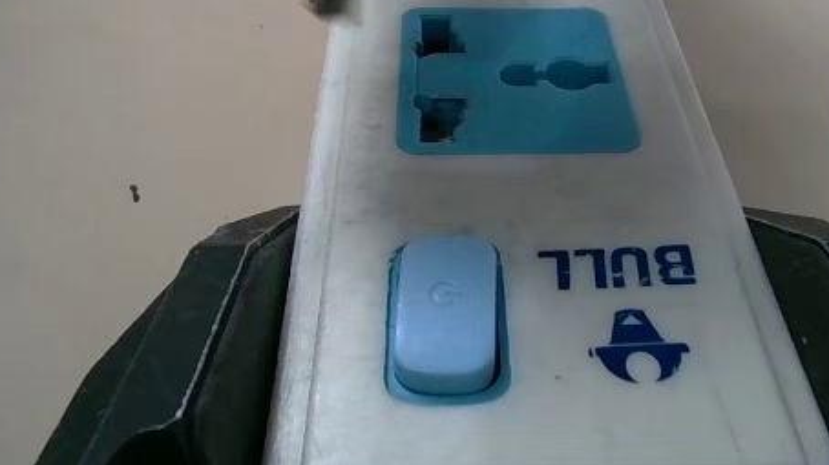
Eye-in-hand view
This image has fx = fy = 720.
Q: Need to know how long the switch is before moving on.
A: 1.6 centimeters.
